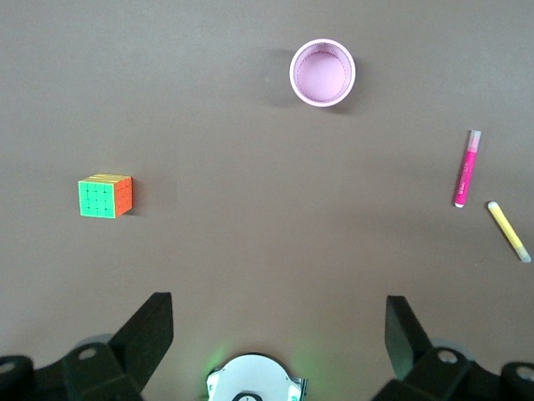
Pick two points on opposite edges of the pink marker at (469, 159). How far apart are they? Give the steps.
Real size ≈ 13.1 cm
Opposite edges: (458, 207), (476, 130)
Apparent size = sqrt((476 - 458)^2 + (207 - 130)^2) = 79 px
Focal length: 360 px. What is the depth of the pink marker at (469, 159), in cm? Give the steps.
Distance from the camera = focal length * real size / apparent size = 360 * 13.1 / 79 = 59.7 cm
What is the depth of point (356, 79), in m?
0.588
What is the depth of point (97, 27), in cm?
58.6
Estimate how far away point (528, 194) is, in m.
0.618
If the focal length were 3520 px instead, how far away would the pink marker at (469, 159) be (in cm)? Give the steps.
Distance from the camera = focal length * real size / apparent size = 3520 * 13.1 / 79 = 583.7 cm
